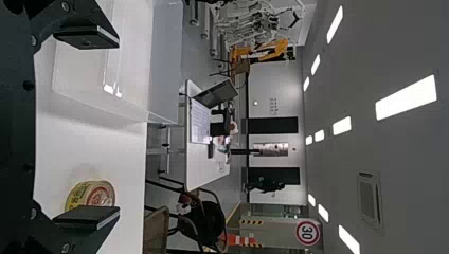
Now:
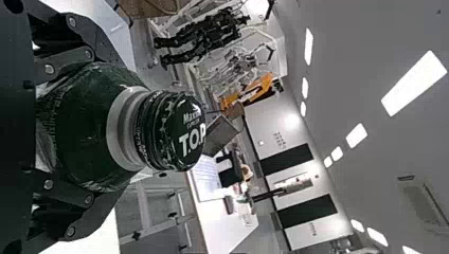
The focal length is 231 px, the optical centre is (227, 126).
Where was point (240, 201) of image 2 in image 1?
[221, 151]
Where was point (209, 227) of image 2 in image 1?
[192, 163]
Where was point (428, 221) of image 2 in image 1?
[366, 212]
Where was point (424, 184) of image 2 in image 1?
[376, 184]
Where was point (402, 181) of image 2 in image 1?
[362, 176]
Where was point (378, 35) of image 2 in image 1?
[401, 41]
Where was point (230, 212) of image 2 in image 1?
[210, 156]
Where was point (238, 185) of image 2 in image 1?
[223, 138]
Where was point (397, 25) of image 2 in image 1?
[421, 39]
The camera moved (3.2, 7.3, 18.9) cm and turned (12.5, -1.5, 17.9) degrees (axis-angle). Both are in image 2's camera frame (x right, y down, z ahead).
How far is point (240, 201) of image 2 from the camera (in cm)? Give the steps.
Match in image 1: (221, 151)
Lens distortion: small
With the camera's turn undone = (221, 151) rotated by (-12.5, 1.5, -17.9) degrees = (243, 203)
Parallax in x = 243 - 240 = 3 px, too small to triangulate
Depth ≈ 159.5 cm
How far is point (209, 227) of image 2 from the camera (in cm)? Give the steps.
Match in image 1: (192, 163)
Lens distortion: small
With the camera's turn undone = (192, 163) rotated by (-12.5, 1.5, -17.9) degrees = (218, 225)
Parallax in x = 218 - 209 = 9 px, too small to triangulate
Depth ≈ 96.6 cm
